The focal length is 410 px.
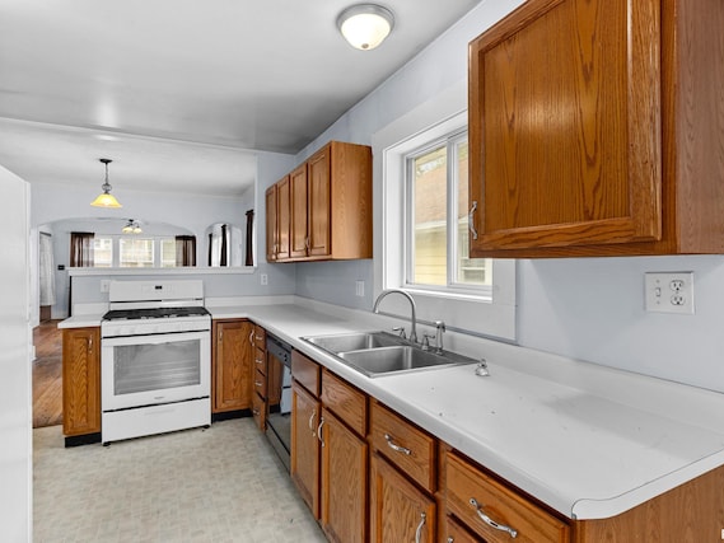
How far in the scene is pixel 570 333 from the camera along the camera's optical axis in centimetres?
135

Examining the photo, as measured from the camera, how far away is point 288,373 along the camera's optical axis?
2309mm

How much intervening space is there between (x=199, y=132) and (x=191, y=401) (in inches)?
84.2

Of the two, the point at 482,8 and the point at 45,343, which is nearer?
the point at 482,8

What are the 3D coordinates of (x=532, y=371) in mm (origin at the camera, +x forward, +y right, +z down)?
(1456, 601, 355)

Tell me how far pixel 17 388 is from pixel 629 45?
210 cm

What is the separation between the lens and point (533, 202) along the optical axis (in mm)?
1084

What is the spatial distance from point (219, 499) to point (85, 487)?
2.67 ft

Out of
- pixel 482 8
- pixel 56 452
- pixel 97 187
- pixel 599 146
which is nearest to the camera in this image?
pixel 599 146

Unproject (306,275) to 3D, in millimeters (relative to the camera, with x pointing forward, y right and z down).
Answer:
(3753, -517, 35)

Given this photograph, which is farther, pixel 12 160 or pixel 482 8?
pixel 12 160

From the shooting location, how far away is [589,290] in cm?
129

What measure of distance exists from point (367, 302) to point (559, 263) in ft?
4.62

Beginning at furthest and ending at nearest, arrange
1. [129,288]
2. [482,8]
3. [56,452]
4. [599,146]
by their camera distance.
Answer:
[129,288] → [56,452] → [482,8] → [599,146]

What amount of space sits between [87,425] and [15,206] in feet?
6.50

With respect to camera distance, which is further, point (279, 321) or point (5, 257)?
point (279, 321)

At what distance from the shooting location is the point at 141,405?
9.52 ft

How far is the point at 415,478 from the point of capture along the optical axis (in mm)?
1169

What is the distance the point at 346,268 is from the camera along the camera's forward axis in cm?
292

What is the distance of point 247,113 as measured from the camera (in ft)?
9.61

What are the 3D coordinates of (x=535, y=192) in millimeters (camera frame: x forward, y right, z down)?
(1079, 452, -206)

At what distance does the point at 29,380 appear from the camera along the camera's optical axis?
5.36 feet

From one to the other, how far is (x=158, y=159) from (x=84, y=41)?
2.42 m
